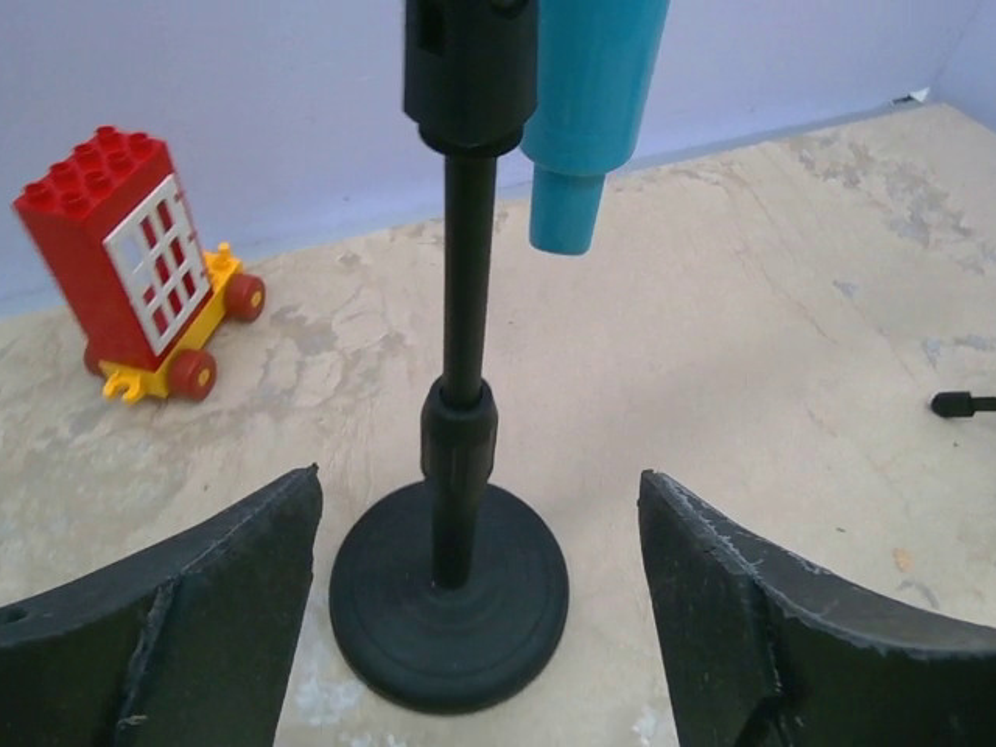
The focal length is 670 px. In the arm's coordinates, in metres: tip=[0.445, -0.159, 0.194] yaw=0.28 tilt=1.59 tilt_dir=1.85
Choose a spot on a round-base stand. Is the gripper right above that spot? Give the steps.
Round-base stand: at (447, 646)
Going straight down, the gripper lands at: (463, 719)
Gap right in the picture ≈ -0.008 m
Gap up in the picture ≈ 0.026 m
Picture right, in the arm's axes = (cos(yaw), sin(yaw)) = (cos(0.28), sin(0.28)) = (0.961, 0.276)
Picture up, in the arm's axes = (-sin(yaw), cos(yaw)) = (-0.276, 0.961)
Move = gap right * picture right + gap up * picture up = -0.008 * (0.961, 0.276) + 0.026 * (-0.276, 0.961) = (-0.015, 0.023) m
New position = tip + move = (0.445, -0.159) + (-0.015, 0.023) = (0.430, -0.136) m
Distance to move = sqrt((-0.015)^2 + 0.023^2) = 0.027 m
Lined up (within 0.02 m)? 0.027 >= 0.02, so no
